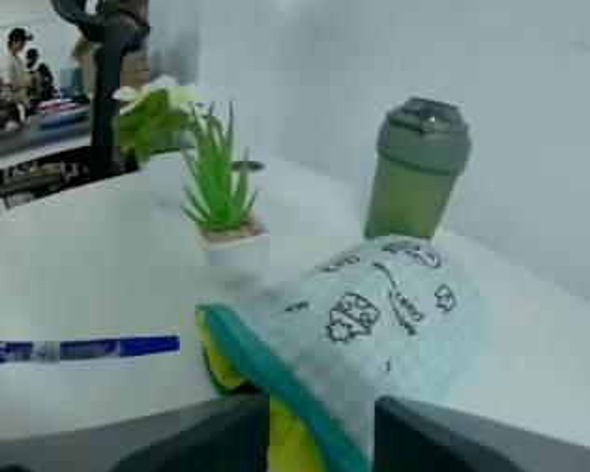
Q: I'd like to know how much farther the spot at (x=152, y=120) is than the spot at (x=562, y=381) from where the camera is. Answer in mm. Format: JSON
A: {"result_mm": 131}
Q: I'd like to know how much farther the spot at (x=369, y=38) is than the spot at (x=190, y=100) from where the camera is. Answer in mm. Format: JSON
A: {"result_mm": 136}
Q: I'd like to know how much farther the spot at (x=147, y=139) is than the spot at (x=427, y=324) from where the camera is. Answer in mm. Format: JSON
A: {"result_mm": 138}
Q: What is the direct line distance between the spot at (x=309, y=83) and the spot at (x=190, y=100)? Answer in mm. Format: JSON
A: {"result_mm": 352}
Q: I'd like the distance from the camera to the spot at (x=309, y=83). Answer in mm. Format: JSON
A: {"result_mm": 571}
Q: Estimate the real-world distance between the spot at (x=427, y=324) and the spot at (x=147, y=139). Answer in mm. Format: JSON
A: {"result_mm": 307}
